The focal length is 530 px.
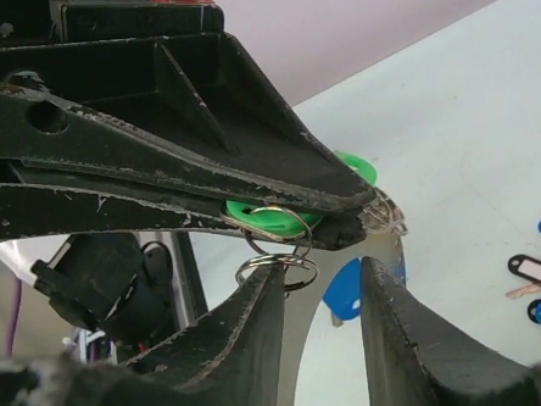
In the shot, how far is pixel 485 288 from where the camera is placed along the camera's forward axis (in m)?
0.449

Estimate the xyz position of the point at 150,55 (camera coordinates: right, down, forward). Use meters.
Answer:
(-0.035, -0.043, 0.158)

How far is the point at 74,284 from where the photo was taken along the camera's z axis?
1.504 ft

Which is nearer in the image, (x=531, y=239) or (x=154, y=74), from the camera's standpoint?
(x=154, y=74)

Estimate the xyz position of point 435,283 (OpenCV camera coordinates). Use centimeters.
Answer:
(15.3, 7.5, 47.2)

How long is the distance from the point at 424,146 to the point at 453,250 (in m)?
0.151

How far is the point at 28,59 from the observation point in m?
0.140

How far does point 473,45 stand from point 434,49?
5.2 cm

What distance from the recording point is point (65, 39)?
148 mm

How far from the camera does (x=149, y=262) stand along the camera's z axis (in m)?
0.603

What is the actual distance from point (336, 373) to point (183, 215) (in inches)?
14.14

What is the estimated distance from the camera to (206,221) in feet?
0.451

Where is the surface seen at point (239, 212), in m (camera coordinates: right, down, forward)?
(-0.007, 0.002, 0.133)

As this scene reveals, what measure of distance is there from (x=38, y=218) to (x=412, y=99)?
0.578 meters

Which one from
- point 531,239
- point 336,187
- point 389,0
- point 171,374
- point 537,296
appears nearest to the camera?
point 171,374

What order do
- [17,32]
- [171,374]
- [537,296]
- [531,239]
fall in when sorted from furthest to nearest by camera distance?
[531,239]
[537,296]
[17,32]
[171,374]

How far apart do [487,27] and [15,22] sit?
0.672 meters

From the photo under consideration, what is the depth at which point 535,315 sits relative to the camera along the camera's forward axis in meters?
0.409

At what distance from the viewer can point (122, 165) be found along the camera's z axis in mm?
134

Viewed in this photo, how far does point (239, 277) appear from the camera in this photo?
574 mm

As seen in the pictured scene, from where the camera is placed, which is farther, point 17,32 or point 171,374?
point 17,32

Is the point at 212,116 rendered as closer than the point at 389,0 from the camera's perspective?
Yes

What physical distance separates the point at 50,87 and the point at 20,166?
23 mm
